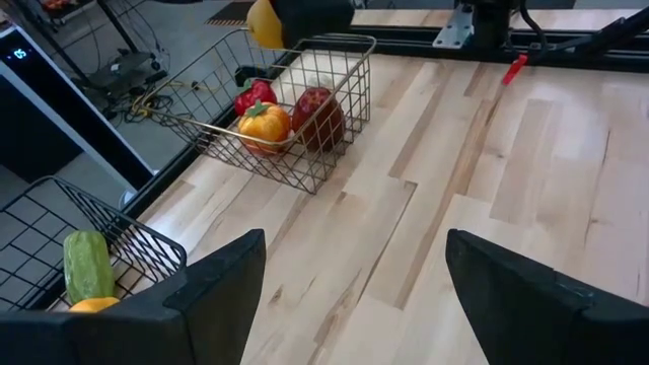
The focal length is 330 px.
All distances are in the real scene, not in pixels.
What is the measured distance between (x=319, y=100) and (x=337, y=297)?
0.816ft

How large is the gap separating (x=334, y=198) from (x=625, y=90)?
0.411 metres

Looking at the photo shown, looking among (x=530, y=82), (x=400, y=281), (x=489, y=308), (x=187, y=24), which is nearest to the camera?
(x=489, y=308)

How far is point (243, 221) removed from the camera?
0.438 metres

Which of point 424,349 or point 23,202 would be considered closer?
point 424,349

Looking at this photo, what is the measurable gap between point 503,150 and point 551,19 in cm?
32.6

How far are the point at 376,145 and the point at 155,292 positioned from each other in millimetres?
427

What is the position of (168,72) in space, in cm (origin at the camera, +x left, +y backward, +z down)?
(141.7, -291.8, -101.1)

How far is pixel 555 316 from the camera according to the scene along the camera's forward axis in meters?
0.062

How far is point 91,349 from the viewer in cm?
3.8

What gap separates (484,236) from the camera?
1.135ft

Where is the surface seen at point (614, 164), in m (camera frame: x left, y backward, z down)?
(-0.321, -0.364, -0.023)

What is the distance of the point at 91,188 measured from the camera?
6.606 ft

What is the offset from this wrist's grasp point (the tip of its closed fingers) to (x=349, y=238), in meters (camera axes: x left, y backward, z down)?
(-0.015, -0.273, 0.043)

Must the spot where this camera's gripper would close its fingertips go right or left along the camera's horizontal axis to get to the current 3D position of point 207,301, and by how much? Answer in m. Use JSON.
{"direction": "left", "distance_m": 0.034}

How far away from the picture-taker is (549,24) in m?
0.549

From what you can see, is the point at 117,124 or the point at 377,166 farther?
the point at 117,124

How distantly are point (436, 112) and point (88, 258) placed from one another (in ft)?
1.643

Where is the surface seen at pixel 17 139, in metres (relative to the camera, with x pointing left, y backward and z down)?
(1.895, -1.991, -0.282)

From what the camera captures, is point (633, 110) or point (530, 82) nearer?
point (633, 110)

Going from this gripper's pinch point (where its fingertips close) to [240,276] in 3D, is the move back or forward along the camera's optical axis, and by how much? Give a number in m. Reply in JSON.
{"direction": "back", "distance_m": 0.026}

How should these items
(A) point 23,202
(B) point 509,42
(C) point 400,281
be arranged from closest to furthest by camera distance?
(C) point 400,281 → (B) point 509,42 → (A) point 23,202

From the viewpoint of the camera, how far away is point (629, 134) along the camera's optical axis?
1.265 ft

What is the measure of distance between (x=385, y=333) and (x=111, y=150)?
168.6 cm

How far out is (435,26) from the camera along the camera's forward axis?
2.014ft

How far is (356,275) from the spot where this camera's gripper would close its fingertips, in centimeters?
25.5

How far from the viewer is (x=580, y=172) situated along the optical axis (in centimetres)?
36.7
